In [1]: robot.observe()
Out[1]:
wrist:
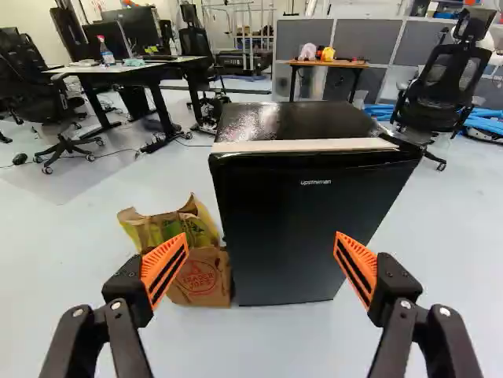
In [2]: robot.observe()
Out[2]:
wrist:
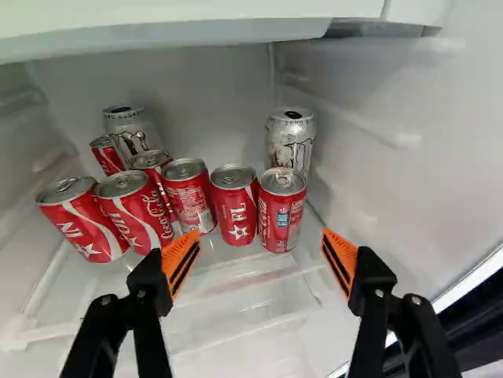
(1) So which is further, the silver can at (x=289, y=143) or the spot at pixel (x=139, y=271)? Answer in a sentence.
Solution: I think the silver can at (x=289, y=143).
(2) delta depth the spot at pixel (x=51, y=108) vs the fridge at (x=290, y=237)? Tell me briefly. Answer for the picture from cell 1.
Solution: 94.6 cm.
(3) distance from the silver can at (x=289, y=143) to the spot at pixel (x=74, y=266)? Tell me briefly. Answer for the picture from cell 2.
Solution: About 34.1 cm.
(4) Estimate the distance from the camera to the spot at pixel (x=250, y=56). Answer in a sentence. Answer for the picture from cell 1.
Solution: That's 466.0 cm.
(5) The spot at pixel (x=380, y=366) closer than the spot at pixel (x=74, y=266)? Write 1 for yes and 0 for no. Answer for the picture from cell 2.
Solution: 1
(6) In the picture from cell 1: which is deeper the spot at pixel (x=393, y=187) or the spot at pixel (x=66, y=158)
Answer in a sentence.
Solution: It would be the spot at pixel (x=66, y=158).
